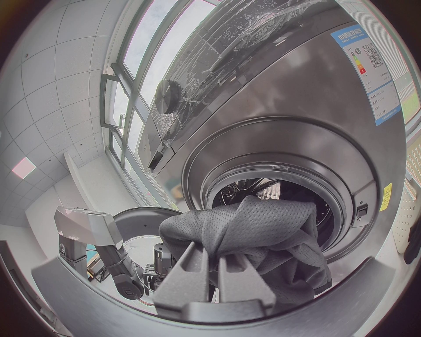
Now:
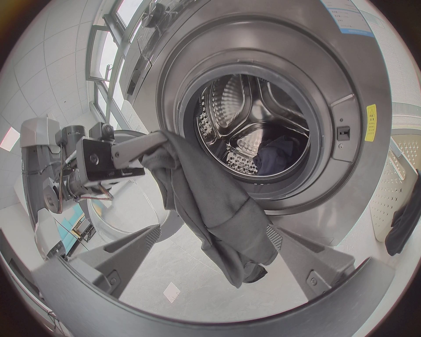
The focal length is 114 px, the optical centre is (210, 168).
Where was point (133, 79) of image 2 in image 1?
[155, 158]
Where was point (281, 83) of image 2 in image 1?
[313, 187]
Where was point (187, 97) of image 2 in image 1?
[216, 189]
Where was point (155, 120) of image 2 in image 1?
[181, 197]
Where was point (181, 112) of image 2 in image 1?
[210, 199]
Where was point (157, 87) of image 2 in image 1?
[182, 173]
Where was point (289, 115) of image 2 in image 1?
hidden
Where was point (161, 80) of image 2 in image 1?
[186, 168]
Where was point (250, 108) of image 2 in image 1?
hidden
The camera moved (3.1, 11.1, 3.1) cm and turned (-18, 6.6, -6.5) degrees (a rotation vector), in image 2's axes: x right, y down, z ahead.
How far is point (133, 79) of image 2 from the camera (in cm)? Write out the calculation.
In image 1: (155, 158)
Lens distortion: too large to triangulate
Depth by eye ≈ 22.1 cm
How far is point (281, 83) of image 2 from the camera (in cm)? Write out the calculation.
In image 1: (313, 187)
Lens distortion: too large to triangulate
Depth by eye ≈ 11.4 cm
